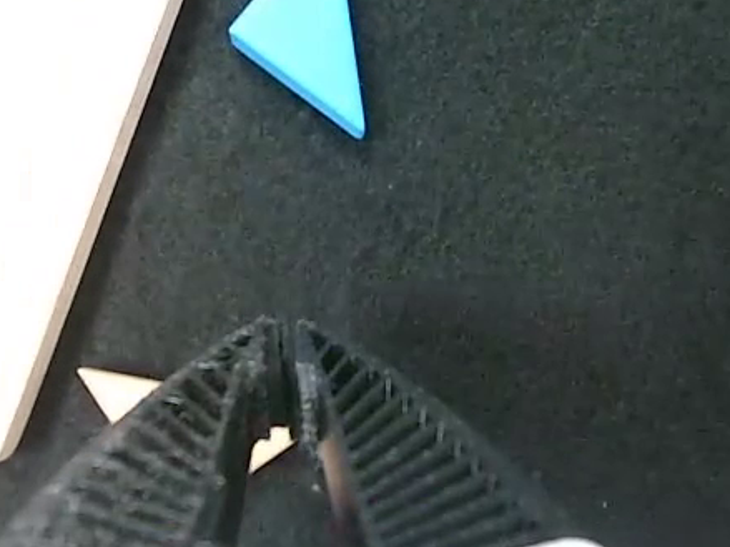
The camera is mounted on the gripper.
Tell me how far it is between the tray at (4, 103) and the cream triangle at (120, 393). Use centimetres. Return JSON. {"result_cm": 6.1}
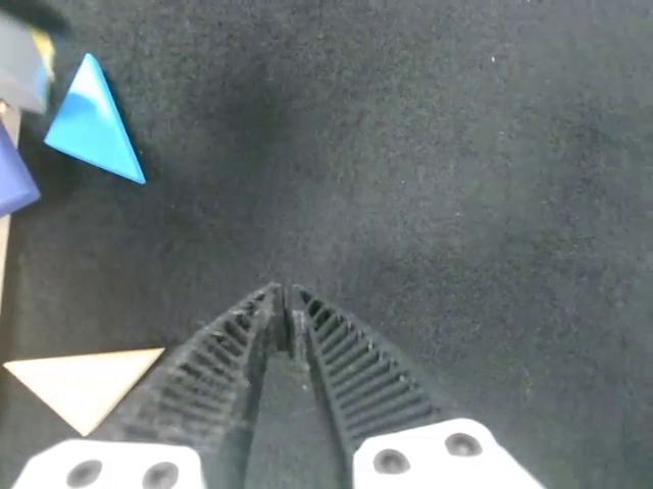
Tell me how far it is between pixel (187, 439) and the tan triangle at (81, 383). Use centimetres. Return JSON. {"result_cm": 8.9}
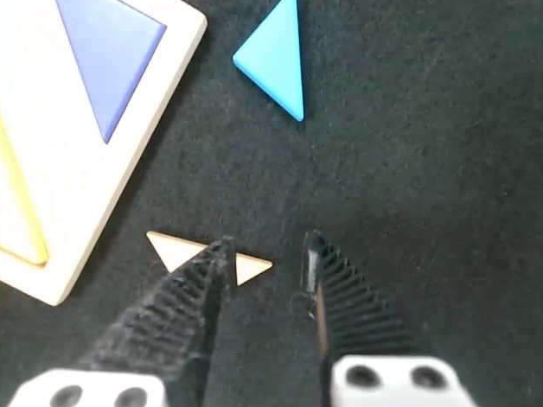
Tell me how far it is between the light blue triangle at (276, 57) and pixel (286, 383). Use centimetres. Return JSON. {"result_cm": 12.8}
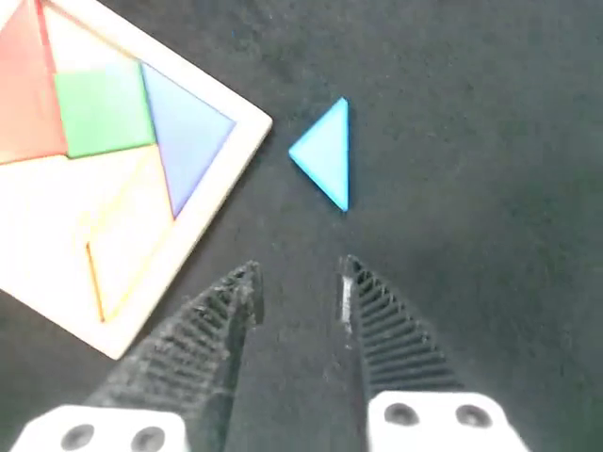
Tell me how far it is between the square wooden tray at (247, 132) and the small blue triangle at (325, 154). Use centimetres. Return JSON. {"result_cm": 3.5}
